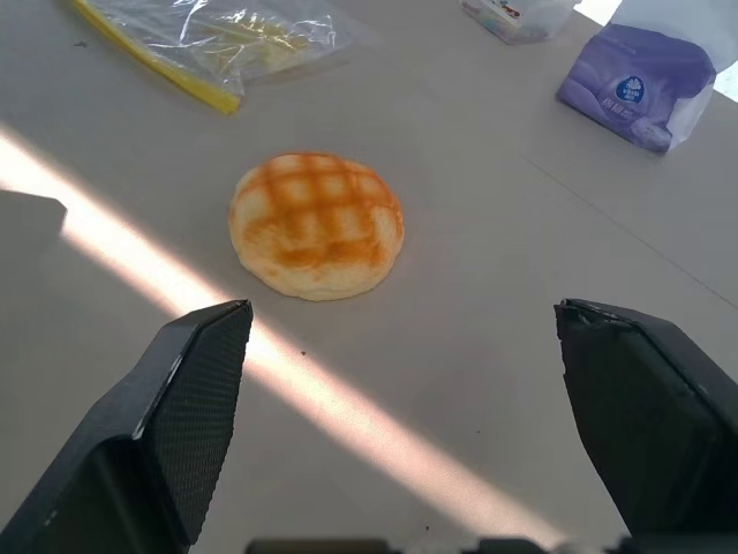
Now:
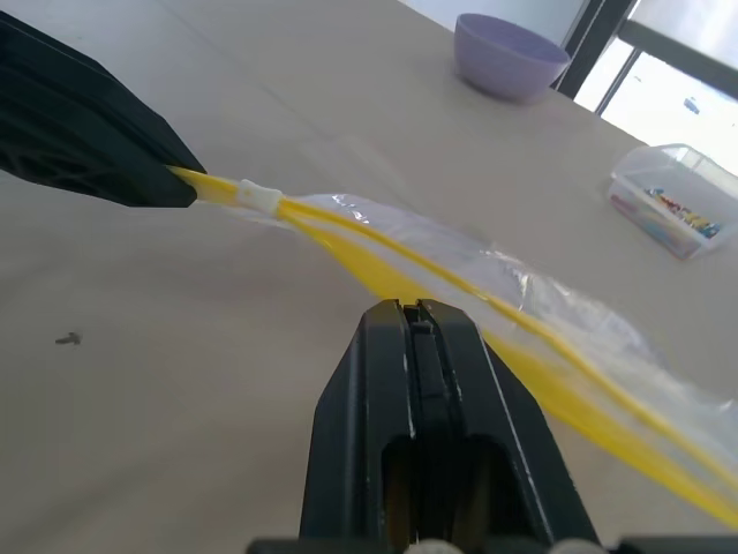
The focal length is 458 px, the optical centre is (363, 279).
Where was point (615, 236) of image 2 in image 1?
[458, 29]
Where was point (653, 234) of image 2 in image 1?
[489, 29]
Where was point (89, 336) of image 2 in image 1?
[94, 48]
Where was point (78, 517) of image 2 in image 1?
[107, 108]
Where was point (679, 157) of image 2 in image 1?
out of view
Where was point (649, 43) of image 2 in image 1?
out of view
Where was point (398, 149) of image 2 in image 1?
out of view
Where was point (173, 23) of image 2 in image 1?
out of view
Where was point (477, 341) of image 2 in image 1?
on the gripper
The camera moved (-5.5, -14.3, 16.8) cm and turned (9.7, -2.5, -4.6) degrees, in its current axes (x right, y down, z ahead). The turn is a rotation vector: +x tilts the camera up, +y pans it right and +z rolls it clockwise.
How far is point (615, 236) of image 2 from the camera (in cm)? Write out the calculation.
Match in image 1: (458, 29)
Lens distortion: small
With the camera's turn undone = (458, 29) rotated by (-9.7, 2.5, 4.6) degrees = (487, 128)
Shift in x = 487 − 615 = -128 px
Pixels from centre = 487 − 363 = 124 px
Depth = (focal length × move right − pixels from centre × move ahead) ÷ shift = (458 × (-5.5) − 124 × 16.8) ÷ (-128) = (-2519 − 2083.2) ÷ (-128) = -4602.2 ÷ (-128) = 36.0 cm
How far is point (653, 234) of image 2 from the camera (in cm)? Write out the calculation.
Match in image 1: (489, 29)
Lens distortion: small
With the camera's turn undone = (489, 29) rotated by (-9.7, 2.5, 4.6) degrees = (517, 130)
Shift in x = 517 − 653 = -136 px
Pixels from centre = 517 − 363 = 154 px
Depth = (focal length × move right − pixels from centre × move ahead) ÷ shift = (458 × (-5.5) − 154 × 16.8) ÷ (-136) = (-2519 − 2587.2) ÷ (-136) = -5106.2 ÷ (-136) = 37.5 cm
